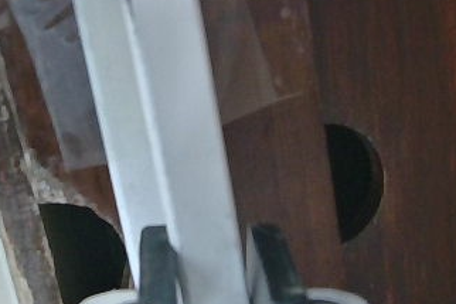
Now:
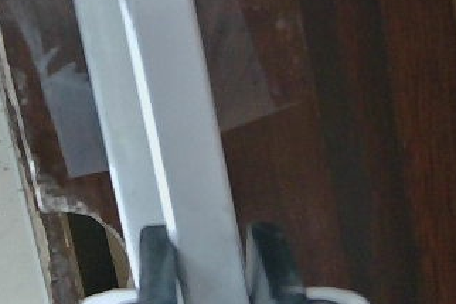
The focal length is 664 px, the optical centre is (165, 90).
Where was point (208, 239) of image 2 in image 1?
moved
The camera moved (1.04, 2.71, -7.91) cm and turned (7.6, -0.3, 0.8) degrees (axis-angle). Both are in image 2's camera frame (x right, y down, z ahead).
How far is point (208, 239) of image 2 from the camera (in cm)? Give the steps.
Match in image 1: it moved, so can't triangulate
Depth ~ 14.4 cm
